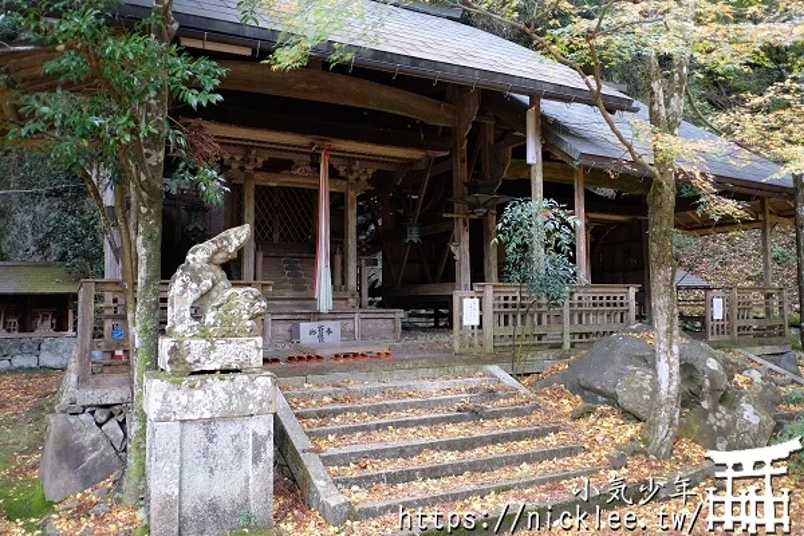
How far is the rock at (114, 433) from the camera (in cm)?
608.6
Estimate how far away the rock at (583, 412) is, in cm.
689.1
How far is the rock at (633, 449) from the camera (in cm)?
610.0
